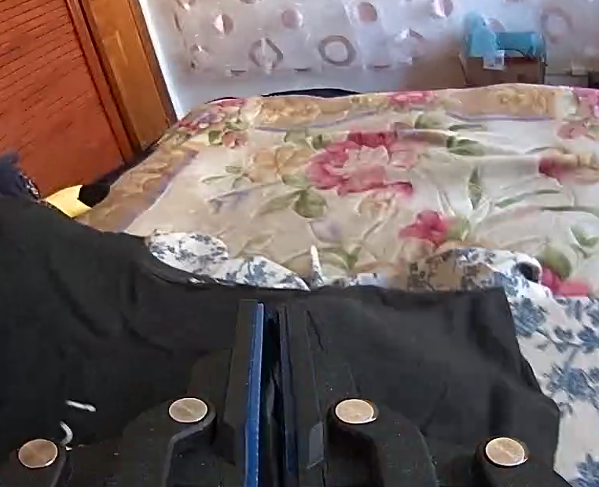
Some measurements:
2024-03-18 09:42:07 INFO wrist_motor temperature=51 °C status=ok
From the camera, how far is the spot at pixel (578, 102), in inches? About 41.7 inches
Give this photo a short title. Gripper above a bed
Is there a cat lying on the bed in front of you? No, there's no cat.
Can you measure the spot at pixel (578, 102) to the flowery bed cover located at (471, 192), in inches? About 19.6 inches
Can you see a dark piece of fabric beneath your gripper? Yes, dark fabric is spread out beneath my gripper.
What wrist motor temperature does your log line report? 51 °C
